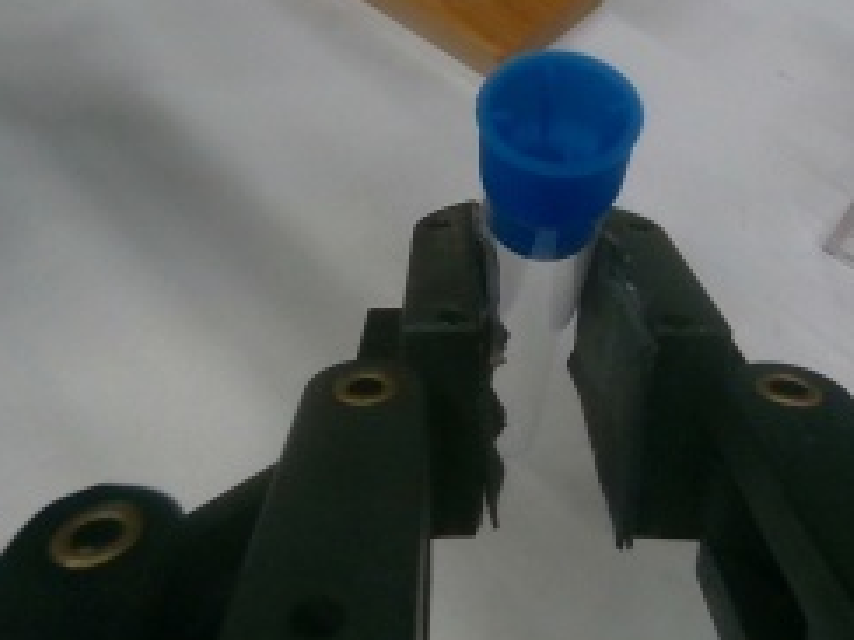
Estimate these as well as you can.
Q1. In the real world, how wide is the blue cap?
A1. 1.4 cm.

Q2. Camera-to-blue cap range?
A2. 7.4 cm.

